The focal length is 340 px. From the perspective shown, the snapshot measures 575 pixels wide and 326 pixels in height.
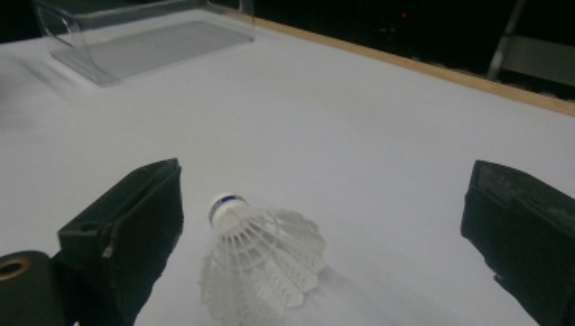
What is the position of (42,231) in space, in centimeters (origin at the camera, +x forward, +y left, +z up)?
(21.4, 15.6, -4.4)

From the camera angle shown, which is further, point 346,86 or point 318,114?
point 346,86

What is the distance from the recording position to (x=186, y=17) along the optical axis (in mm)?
418

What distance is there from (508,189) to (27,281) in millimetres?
96

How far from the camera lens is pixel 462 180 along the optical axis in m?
0.266

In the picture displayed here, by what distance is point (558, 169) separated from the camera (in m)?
0.281

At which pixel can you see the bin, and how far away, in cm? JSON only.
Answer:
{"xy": [141, 19], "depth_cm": 37.9}

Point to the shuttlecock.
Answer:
(261, 256)

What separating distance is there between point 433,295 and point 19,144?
1.120ft

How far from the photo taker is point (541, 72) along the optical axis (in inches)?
43.32

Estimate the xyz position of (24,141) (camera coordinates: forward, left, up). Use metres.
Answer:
(0.293, 0.230, 0.019)

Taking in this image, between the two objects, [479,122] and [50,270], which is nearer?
[50,270]

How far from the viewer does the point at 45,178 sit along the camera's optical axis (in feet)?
0.836

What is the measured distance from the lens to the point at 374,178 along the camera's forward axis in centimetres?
26.6

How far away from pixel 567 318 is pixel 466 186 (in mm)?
216

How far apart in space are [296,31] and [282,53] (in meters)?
0.096

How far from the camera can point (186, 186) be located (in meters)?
0.252

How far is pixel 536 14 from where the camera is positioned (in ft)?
4.643

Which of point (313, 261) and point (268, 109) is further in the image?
point (268, 109)
